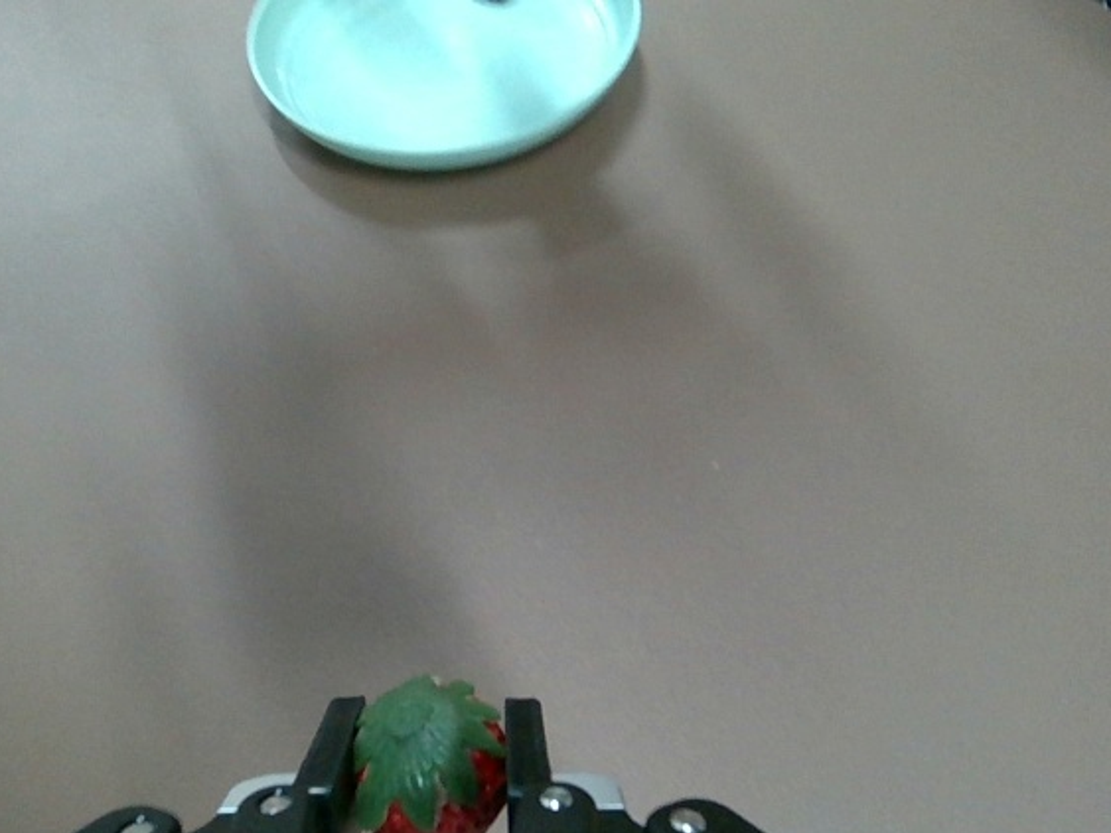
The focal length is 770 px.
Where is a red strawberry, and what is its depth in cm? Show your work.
Location: (429, 792)
Edge pixels: (354, 766), (506, 766)
Apparent size = 506 - 354 = 152 px
True size ~ 2.7 cm
Distance from the camera = focal length * true size / apparent size = 770 * 2.7 / 152 = 13.7 cm
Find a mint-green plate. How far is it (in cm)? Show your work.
Location: (443, 89)
Edge pixels: (257, 85), (612, 85)
Apparent size = 612 - 257 = 355 px
True size ~ 16.9 cm
Distance from the camera = focal length * true size / apparent size = 770 * 16.9 / 355 = 36.7 cm
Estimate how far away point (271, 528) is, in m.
0.290
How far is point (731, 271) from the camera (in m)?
0.330
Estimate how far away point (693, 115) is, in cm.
37.2
